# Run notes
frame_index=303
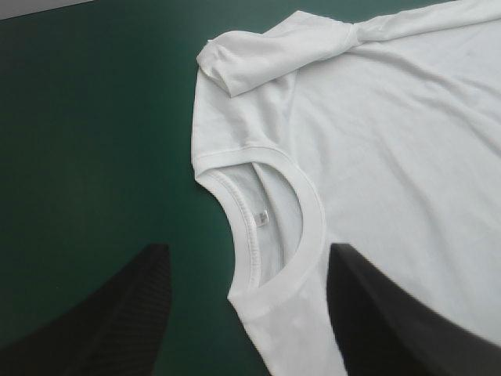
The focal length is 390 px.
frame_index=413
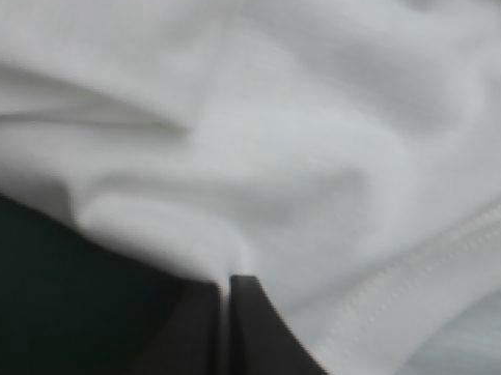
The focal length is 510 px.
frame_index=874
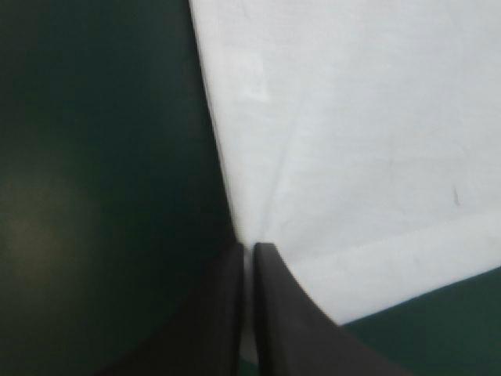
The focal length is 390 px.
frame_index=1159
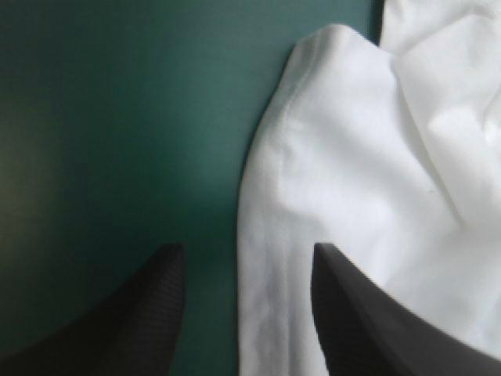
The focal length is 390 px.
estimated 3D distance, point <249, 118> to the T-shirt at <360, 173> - 6 centimetres
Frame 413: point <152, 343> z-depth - 9 centimetres
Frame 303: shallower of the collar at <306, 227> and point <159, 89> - the collar at <306, 227>
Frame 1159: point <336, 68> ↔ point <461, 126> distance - 7 centimetres
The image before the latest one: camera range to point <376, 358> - 6 centimetres
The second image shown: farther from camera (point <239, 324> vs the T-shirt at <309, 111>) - the T-shirt at <309, 111>
